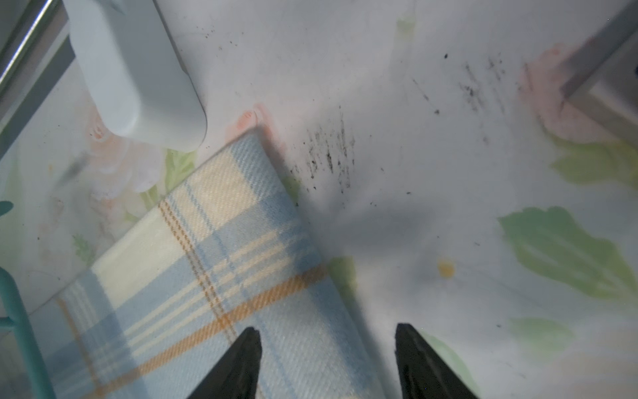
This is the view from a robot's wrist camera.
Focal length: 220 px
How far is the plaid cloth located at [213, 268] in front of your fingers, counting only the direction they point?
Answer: About 4.5 cm.
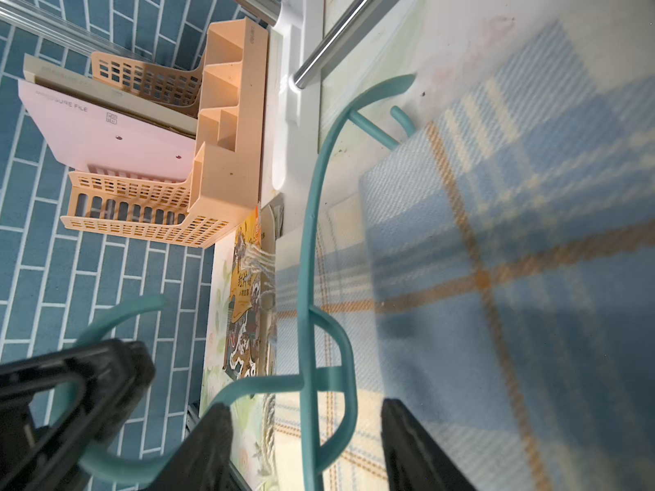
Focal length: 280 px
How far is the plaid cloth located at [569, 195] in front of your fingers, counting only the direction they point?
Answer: About 3.3 cm.
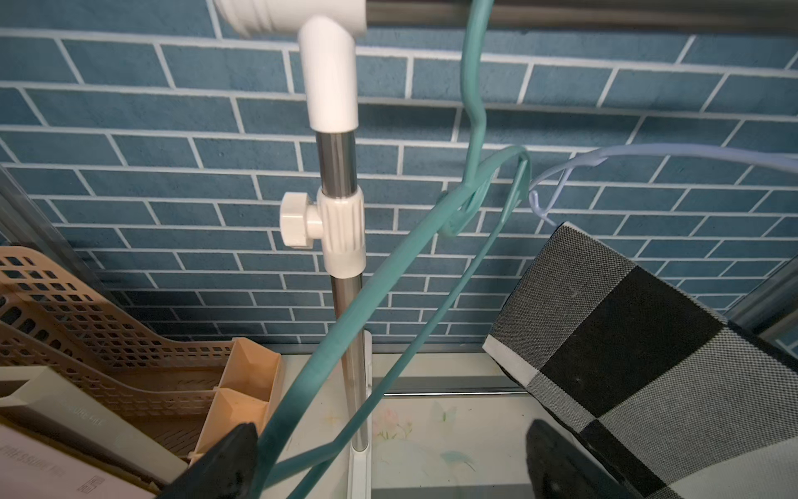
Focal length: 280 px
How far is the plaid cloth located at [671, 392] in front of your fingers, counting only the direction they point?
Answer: About 12.6 cm.
